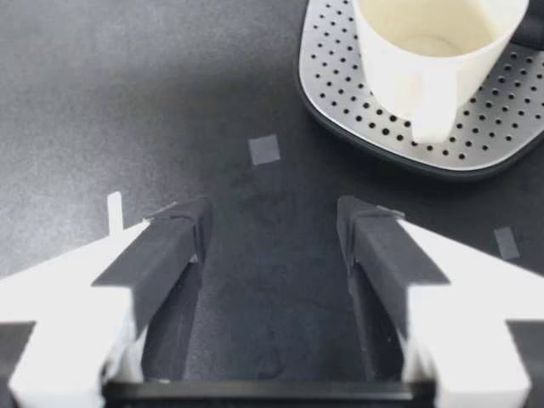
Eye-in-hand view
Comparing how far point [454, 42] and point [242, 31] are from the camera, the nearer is point [454, 42].
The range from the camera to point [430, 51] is 33.4 centimeters.
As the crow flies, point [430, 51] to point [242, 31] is 13.9 centimeters.
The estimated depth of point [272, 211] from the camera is 35.8 centimeters.
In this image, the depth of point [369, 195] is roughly 35.1 centimeters.
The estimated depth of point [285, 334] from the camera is 33.5 centimeters.
